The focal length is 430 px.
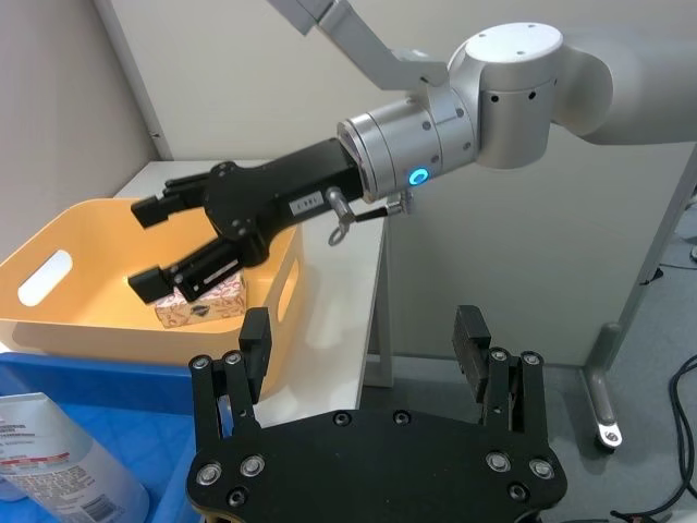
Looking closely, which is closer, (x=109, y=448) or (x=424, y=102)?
(x=424, y=102)

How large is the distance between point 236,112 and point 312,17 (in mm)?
629

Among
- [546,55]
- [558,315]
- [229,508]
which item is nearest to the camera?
[229,508]

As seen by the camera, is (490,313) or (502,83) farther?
(490,313)

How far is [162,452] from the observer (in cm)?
38.6

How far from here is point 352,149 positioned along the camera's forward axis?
0.261 metres

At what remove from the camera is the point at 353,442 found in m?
0.111

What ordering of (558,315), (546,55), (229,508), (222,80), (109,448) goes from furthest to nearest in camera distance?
(558,315) → (222,80) → (109,448) → (546,55) → (229,508)

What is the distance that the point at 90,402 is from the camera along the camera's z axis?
0.424 metres

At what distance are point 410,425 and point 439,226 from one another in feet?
2.660

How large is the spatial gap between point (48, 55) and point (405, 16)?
0.519m

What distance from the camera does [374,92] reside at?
2.377ft

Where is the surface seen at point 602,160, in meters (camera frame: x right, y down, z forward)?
(0.457, -0.182, 0.759)

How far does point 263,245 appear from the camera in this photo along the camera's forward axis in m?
0.246

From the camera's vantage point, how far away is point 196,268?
232mm

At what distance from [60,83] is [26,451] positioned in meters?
0.582

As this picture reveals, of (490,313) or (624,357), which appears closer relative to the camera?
(490,313)

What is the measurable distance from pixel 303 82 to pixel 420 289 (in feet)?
1.783

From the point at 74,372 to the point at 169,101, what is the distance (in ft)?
1.846

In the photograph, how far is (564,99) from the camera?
30.9 cm

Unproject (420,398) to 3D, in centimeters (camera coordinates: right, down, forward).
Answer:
(21.5, 39.8, 125.6)

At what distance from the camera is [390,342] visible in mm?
1148

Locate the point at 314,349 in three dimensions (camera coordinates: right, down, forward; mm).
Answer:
(-37, 95, 471)
